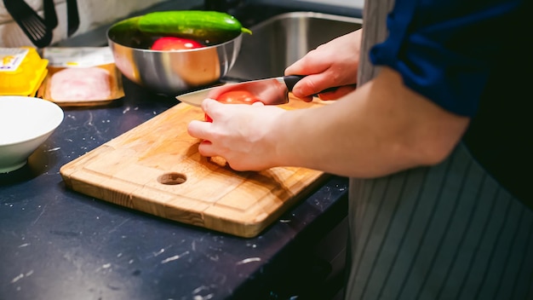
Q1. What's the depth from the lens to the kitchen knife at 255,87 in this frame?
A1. 1.57 metres

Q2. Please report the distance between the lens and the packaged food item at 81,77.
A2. 1.77 metres

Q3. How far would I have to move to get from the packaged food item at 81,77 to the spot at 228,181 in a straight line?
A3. 0.49 metres

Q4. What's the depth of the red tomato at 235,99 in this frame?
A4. 1.56 metres

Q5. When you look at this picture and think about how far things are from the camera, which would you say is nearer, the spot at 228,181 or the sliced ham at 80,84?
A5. the spot at 228,181

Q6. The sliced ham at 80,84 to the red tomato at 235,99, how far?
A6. 0.36 metres

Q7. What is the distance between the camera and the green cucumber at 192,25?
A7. 1.77 metres

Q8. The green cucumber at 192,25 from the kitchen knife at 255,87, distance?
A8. 0.27 metres

